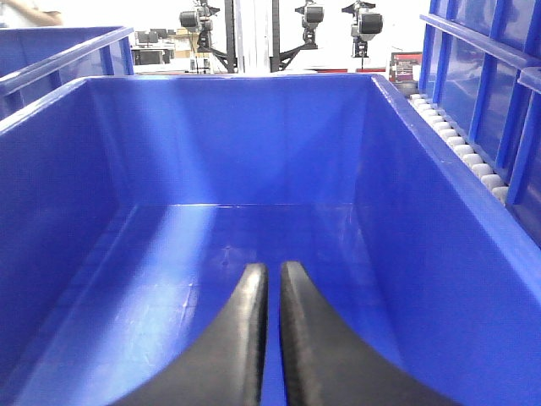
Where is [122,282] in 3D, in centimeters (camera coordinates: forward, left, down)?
(42.1, 15.0, 9.3)

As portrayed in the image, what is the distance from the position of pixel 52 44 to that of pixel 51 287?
67.2 centimetres

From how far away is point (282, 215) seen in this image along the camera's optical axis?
1.724 feet

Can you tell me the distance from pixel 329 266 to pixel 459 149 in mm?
381

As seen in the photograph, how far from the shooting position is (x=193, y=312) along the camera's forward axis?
1.261 feet

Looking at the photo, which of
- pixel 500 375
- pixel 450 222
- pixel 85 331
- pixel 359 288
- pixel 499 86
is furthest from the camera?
pixel 499 86

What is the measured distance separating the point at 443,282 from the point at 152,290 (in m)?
0.27

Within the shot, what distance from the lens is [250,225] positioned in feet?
1.66

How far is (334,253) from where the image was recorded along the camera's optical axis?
456 mm

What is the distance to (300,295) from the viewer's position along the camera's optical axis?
0.312ft

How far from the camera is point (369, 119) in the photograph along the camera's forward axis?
0.46 metres

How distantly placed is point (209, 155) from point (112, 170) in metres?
0.12

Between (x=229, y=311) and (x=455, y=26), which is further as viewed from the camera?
(x=455, y=26)

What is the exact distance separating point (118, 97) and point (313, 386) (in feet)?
1.58

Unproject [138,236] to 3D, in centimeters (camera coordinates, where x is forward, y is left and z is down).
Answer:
(49.2, 15.7, 5.5)

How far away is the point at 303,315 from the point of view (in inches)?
3.42

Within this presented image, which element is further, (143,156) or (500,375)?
(143,156)

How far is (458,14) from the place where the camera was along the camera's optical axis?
0.72m

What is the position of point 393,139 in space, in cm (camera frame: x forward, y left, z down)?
(36.3, -10.5, -4.4)

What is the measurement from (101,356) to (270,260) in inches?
7.27

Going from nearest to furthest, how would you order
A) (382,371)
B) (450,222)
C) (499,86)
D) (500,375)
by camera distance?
(382,371) < (500,375) < (450,222) < (499,86)

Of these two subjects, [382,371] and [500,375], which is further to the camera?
[500,375]

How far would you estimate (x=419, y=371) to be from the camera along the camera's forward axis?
29.2cm
